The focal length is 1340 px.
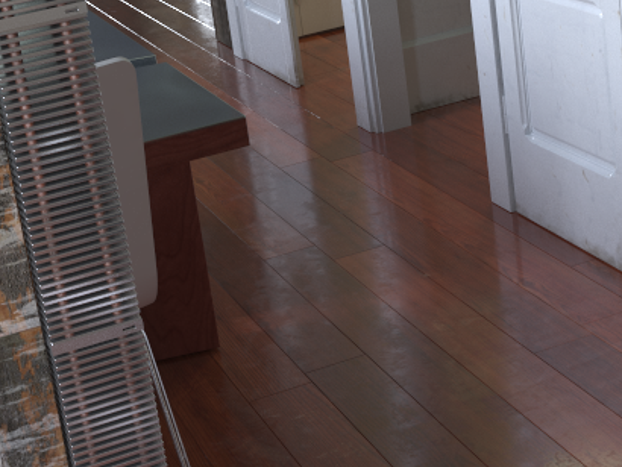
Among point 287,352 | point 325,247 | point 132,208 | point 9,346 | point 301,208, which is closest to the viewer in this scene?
point 9,346

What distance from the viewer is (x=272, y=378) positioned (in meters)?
2.92

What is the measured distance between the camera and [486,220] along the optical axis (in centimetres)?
353

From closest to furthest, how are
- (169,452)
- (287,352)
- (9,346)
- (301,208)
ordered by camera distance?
(9,346) < (169,452) < (287,352) < (301,208)

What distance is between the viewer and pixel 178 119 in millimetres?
2467

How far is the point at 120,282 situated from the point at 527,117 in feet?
6.42

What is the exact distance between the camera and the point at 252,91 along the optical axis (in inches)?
190

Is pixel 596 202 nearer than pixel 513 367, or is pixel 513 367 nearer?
pixel 513 367

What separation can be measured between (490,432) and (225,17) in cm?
308

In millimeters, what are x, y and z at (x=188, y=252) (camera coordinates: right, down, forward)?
(-267, 41, 2957)

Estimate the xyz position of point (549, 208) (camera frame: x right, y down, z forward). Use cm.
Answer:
(58, -7, 339)

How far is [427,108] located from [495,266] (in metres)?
1.21

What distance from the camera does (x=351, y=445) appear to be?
265cm

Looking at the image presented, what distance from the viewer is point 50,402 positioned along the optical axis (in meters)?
1.65

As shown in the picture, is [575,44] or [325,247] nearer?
[575,44]

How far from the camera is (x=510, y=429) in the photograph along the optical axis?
264cm

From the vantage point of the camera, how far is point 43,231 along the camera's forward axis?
5.09 ft

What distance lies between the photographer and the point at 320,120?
175 inches

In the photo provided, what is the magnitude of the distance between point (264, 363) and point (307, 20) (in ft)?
8.75

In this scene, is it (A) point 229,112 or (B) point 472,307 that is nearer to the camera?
(A) point 229,112

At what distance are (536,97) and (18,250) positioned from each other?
1985mm

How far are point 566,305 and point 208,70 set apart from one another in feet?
7.97

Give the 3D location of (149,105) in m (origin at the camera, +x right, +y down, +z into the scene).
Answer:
(-0.31, -0.24, 2.57)
